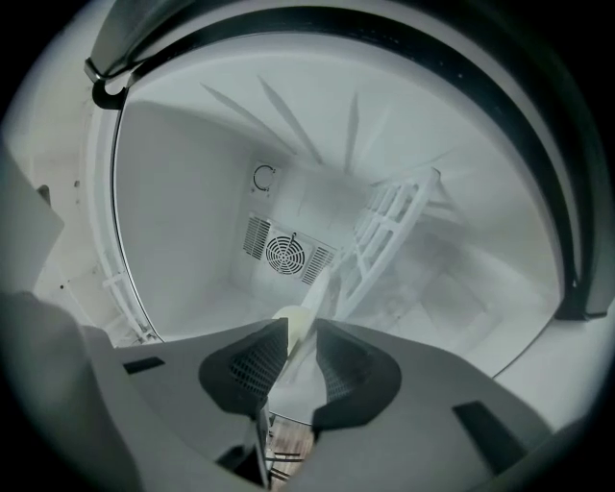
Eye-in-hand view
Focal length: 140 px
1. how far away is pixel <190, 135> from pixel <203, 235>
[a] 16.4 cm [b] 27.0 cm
a
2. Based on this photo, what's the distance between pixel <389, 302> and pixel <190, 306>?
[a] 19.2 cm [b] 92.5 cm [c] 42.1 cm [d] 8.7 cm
c
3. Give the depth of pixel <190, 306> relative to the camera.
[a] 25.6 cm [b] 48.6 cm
a
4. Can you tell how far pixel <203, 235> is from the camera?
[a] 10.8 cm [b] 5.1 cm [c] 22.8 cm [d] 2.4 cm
c
